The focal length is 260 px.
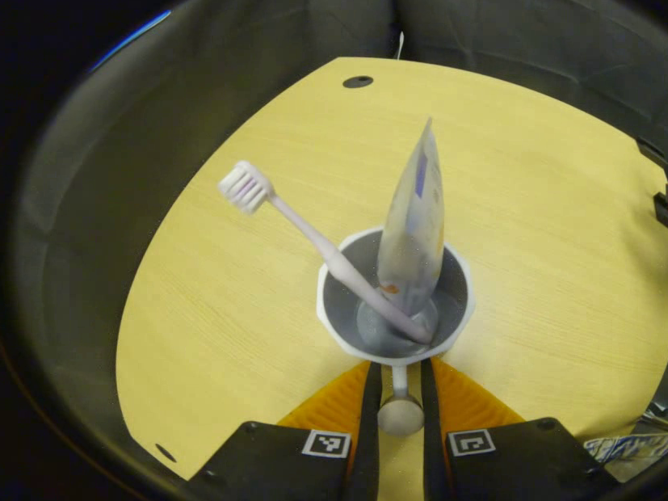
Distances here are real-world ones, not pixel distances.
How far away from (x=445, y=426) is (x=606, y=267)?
11.38 inches

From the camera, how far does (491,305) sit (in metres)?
0.203

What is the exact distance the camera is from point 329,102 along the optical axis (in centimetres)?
38.9

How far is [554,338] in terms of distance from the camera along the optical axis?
0.166 m

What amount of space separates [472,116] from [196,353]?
541 millimetres

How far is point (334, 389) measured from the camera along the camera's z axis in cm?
10.8

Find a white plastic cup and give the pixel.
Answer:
(342, 309)

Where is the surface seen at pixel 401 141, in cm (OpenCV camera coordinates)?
(8.3, -16.5, 30.7)

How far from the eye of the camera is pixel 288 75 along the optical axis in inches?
16.85

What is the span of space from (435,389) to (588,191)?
1.130ft

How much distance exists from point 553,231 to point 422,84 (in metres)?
0.363

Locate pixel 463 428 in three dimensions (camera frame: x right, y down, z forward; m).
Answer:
(0.041, 0.074, 0.063)

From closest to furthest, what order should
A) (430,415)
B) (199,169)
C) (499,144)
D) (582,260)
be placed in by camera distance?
(430,415)
(582,260)
(499,144)
(199,169)

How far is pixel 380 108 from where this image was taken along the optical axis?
350 millimetres

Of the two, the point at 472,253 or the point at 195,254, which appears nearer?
the point at 472,253

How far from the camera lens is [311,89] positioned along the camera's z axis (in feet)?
1.392

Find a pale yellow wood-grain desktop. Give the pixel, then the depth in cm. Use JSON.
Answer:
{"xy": [538, 225], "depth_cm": 21.9}

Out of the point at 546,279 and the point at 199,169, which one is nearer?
the point at 546,279

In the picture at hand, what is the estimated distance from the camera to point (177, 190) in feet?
1.274
